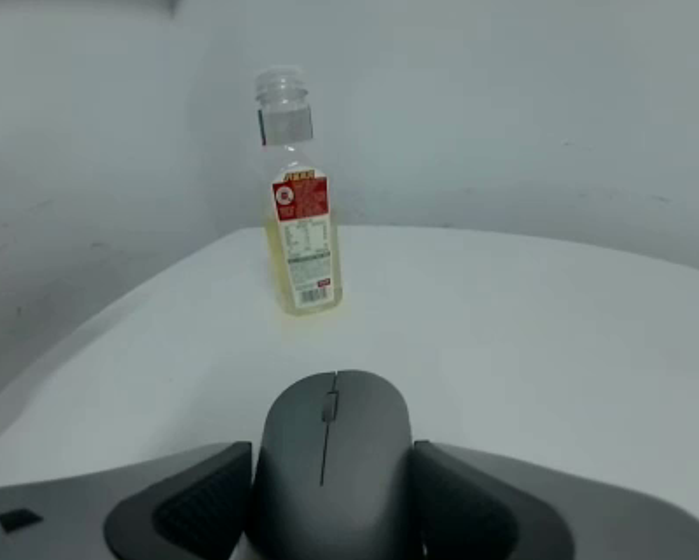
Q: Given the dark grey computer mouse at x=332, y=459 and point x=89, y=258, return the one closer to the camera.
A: The dark grey computer mouse at x=332, y=459
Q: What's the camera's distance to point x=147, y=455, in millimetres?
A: 115 mm
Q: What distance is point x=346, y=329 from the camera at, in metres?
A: 0.227 m
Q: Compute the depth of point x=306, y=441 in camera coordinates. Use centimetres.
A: 8.0 cm
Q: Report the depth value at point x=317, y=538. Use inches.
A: 2.2 in
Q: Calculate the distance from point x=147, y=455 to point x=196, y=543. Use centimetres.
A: 11.9 cm
